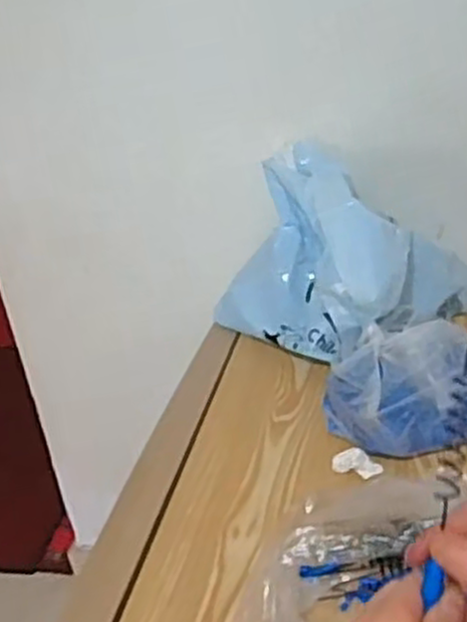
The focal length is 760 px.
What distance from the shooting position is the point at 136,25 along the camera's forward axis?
1123mm

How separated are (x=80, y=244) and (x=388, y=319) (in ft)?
2.272

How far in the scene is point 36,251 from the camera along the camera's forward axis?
1384 mm

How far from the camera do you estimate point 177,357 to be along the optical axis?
1452 mm

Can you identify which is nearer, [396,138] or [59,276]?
[396,138]

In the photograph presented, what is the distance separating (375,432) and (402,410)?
0.121ft

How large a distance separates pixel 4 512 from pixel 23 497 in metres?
0.061

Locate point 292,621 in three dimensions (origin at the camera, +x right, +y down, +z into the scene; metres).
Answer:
(0.048, 0.249, 0.625)

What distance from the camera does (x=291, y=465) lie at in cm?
85.4

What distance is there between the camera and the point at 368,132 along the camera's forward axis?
115.2 cm

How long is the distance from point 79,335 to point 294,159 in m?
0.586

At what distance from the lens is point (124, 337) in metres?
1.459

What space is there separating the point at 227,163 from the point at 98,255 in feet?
1.010

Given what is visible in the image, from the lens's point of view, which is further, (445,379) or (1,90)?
(1,90)

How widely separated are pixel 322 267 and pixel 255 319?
186 mm

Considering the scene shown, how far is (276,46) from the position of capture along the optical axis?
1109 millimetres

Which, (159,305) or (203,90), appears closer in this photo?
(203,90)

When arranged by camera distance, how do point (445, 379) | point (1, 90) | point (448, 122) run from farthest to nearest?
point (1, 90) > point (448, 122) > point (445, 379)

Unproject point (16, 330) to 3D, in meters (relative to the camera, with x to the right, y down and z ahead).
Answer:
(-0.409, 0.036, 1.458)

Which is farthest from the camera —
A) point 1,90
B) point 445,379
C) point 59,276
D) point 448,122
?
point 59,276

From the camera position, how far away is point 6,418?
226.4cm

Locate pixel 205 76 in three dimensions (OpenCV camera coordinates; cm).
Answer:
(-4.4, -36.8, 116.6)

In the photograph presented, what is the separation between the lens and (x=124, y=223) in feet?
4.471
